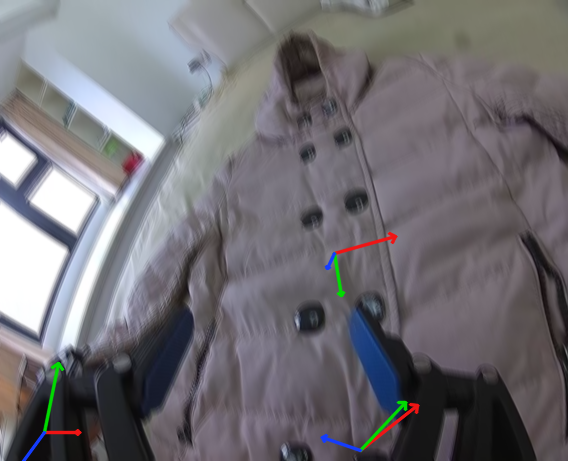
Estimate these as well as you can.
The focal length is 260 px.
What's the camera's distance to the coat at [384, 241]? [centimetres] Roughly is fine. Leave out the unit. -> 21
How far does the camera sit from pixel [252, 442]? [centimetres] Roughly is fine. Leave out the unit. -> 16
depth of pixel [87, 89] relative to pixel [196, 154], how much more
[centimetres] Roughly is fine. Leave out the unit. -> 66
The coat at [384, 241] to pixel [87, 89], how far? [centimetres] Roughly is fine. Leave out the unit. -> 234
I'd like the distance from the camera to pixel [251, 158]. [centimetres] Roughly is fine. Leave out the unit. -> 43
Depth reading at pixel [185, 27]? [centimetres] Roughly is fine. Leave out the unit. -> 135
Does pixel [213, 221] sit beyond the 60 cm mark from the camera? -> No.
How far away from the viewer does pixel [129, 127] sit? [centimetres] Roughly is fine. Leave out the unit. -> 176
